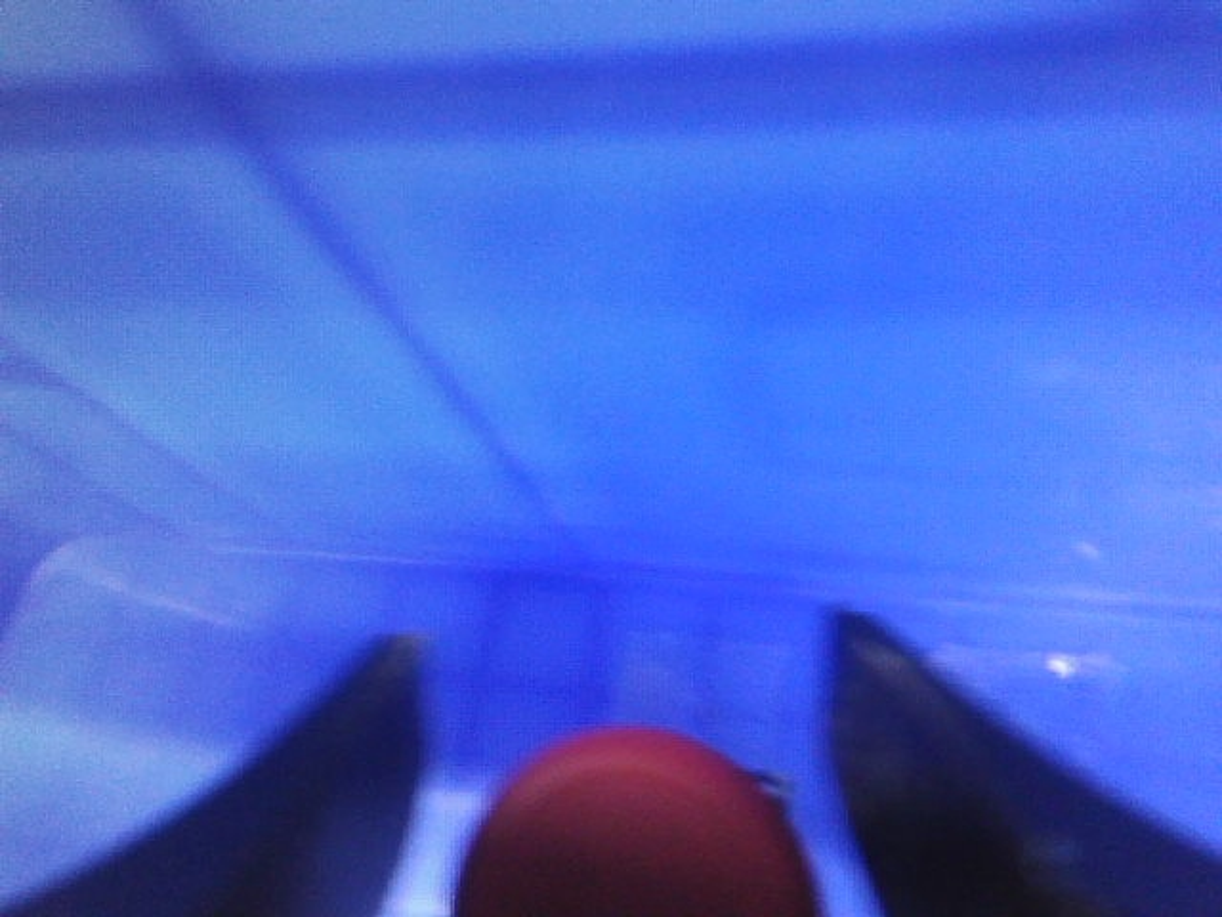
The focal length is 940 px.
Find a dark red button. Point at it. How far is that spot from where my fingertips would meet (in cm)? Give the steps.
Where the fingertips would meet: pixel (629, 695), depth ≈ 11.7 cm
Dark red button: pixel (640, 831), depth ≈ 9.6 cm
Ahead = object depth - fingertip depth = 9.6 - 11.7 = -2.1 cm
Right of the fingertips ≈ 0.1 cm
Down from the fingertips ≈ 0.8 cm
Total distance = √(ahead² + right² + down²) = √((-2.1)² + 0.1² + 0.8²) = 2.2 cm
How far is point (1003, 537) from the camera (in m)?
0.144
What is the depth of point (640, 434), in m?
0.130
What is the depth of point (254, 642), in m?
0.200
